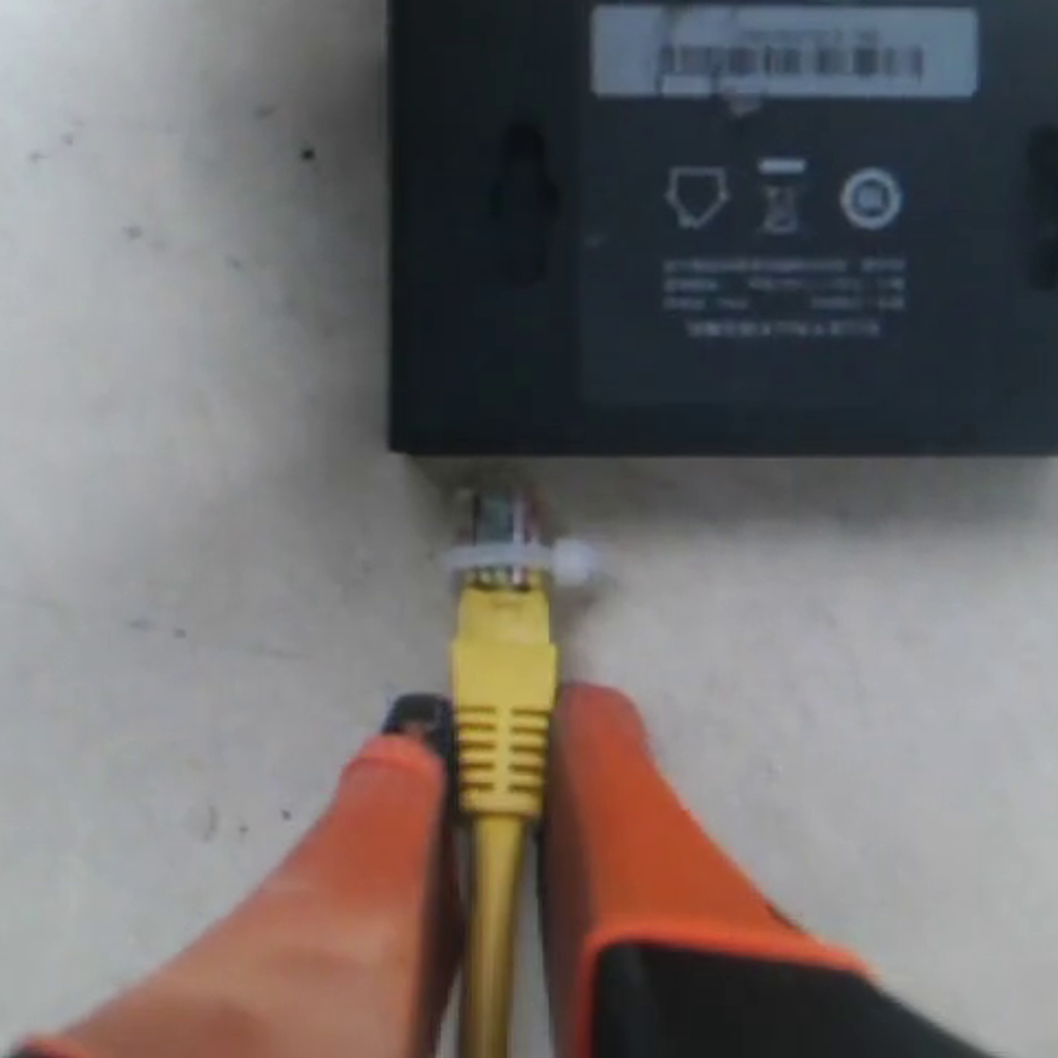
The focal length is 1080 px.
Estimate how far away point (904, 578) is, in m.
0.135
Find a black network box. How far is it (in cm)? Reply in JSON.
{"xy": [717, 230], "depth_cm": 11.2}
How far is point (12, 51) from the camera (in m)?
0.134
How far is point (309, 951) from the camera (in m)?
0.069
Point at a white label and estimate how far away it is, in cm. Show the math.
Location: (653, 54)
Opposite edges: (591, 51), (977, 51)
Size in pixels = 977 - 591 = 386 px
True size ≈ 4.0 cm
Depth = focal length · true size / size in pixels = 1080 · 4.0 / 386 = 11.2 cm
